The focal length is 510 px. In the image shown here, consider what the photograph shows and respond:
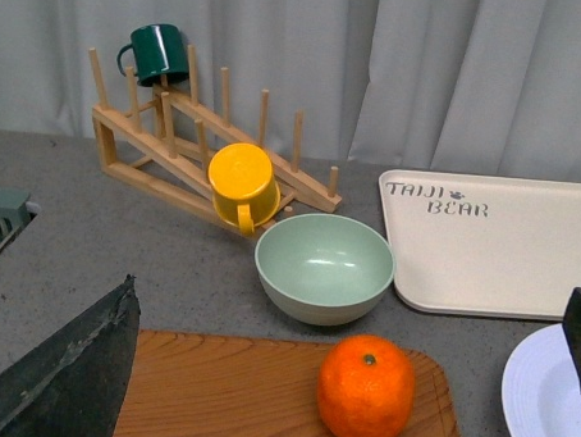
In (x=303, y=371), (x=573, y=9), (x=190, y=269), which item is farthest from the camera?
(x=573, y=9)

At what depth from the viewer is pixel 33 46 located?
0.734m

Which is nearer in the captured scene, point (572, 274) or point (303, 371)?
point (303, 371)

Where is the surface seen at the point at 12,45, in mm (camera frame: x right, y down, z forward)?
(-401, -249, 734)

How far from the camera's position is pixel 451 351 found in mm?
477

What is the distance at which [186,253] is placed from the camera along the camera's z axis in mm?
579

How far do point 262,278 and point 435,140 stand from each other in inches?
16.23

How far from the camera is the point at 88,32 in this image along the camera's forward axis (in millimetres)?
716

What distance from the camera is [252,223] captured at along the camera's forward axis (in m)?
0.532

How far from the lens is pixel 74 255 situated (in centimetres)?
56.9

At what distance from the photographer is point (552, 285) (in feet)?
1.834

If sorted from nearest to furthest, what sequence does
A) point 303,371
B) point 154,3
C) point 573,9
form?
point 303,371
point 573,9
point 154,3

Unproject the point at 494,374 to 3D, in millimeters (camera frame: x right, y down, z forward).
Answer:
(183, 140, 456)

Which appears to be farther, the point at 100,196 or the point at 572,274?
the point at 100,196

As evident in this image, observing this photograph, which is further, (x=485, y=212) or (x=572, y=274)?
(x=485, y=212)

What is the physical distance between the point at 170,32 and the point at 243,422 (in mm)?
525

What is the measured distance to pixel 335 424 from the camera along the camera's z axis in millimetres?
363

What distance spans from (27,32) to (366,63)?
0.481 metres

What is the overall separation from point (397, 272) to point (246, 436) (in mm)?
255

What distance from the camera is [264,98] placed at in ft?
2.081

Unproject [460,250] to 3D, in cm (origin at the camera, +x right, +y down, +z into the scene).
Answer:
(20.2, 3.8, 60.3)

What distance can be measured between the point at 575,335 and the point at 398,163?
70.3cm

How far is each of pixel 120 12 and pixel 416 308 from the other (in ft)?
1.815
